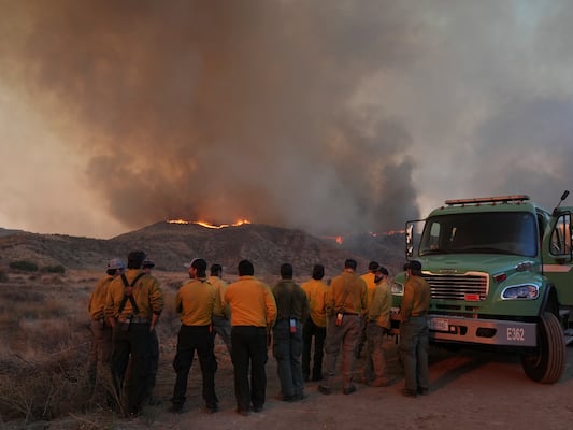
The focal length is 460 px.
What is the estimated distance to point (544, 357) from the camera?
770 centimetres

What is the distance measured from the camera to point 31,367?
7.65 meters

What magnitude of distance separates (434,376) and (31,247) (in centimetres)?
5303

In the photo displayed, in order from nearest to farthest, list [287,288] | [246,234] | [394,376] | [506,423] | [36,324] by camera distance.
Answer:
[506,423], [287,288], [394,376], [36,324], [246,234]

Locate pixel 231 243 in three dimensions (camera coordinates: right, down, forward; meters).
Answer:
(-8.24, 4.31, 69.51)

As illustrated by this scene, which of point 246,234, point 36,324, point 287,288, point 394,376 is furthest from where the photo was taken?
point 246,234

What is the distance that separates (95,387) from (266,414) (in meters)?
2.39

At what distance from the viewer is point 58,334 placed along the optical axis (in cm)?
1108

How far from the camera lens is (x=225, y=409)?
21.6 ft

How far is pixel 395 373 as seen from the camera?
895 centimetres

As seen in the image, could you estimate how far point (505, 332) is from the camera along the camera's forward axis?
23.3 feet

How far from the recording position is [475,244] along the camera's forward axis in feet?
29.7

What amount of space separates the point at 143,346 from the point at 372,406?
11.0 ft

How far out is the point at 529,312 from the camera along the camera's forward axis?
730 cm

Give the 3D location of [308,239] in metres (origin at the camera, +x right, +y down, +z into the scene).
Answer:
(3.50, 3.94, 74.56)

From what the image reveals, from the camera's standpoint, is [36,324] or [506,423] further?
[36,324]

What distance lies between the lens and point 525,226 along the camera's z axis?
8.82 metres

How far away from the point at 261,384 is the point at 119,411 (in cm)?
188

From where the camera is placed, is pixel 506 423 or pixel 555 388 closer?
pixel 506 423

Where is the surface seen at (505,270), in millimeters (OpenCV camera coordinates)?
(3704, 937, 7688)

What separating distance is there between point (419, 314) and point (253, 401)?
9.51 ft

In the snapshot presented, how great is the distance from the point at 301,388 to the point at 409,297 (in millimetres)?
2208

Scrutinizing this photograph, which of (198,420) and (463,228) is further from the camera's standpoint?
(463,228)
